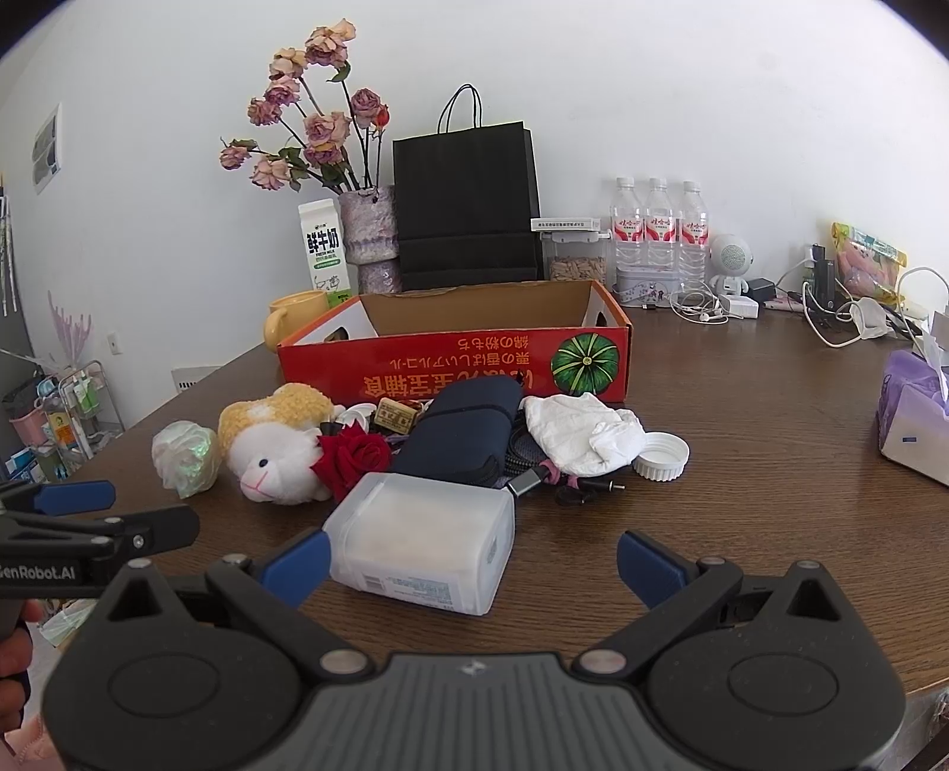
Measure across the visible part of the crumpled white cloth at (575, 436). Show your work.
Actual span ≈ 7.3 cm
Endpoints: (534, 440), (644, 431)
Span in the image = sqrt((644 - 534)^2 + (440 - 431)^2) = 110 px
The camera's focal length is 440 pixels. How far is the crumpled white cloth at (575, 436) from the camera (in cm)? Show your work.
Depth = focal length * actual span / span in the image = 440 * 7.3 / 110 = 29.2 cm
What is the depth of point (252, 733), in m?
0.038
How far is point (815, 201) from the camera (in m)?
0.591
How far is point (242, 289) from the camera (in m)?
1.024
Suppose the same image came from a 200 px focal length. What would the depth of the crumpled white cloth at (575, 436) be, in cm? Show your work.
Depth = focal length * actual span / span in the image = 200 * 7.3 / 110 = 13.3 cm
